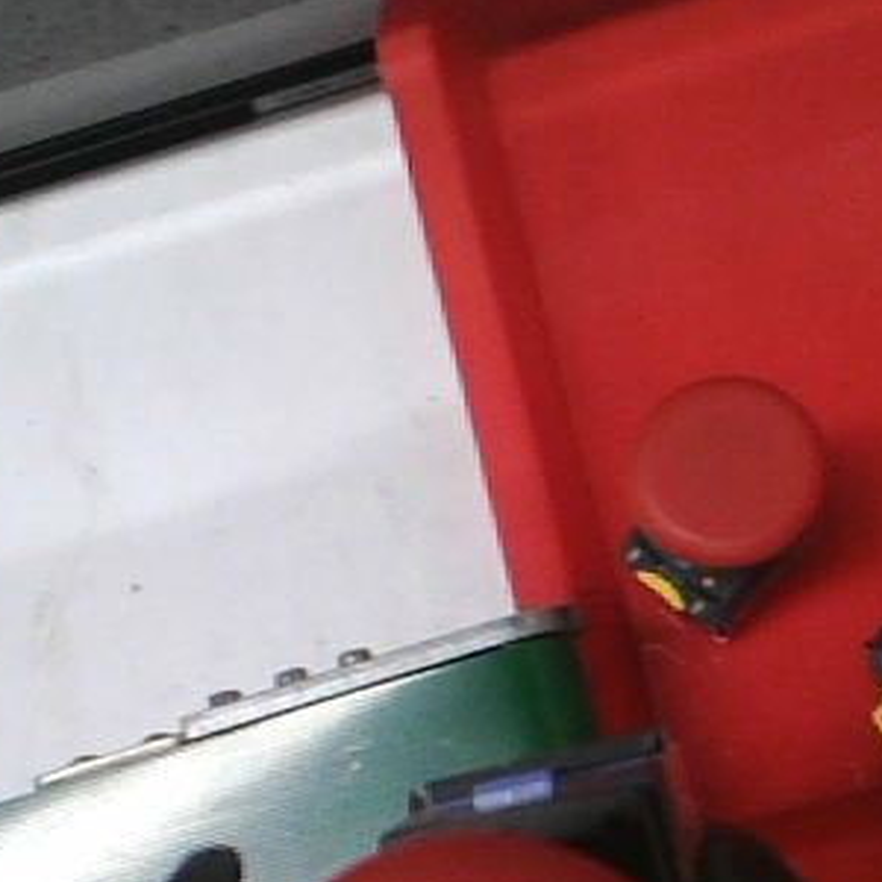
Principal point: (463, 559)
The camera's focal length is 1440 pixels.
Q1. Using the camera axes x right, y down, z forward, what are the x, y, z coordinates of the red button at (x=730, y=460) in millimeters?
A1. (50, -19, 272)

